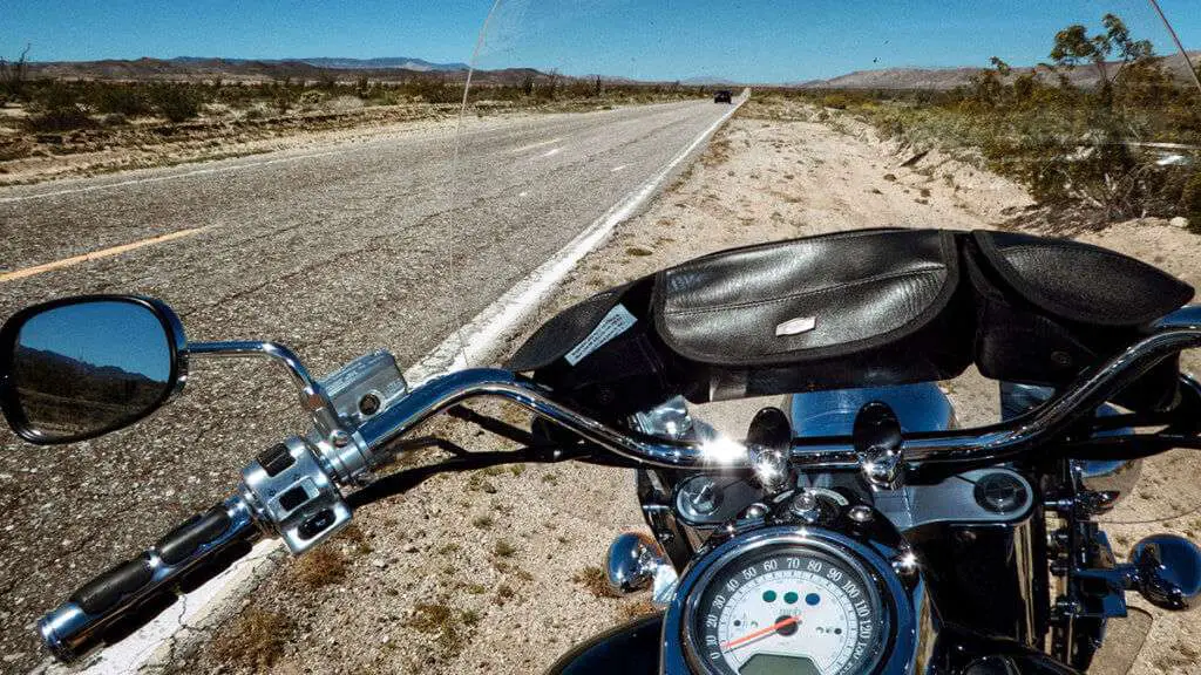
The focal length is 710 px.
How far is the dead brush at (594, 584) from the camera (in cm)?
251.0
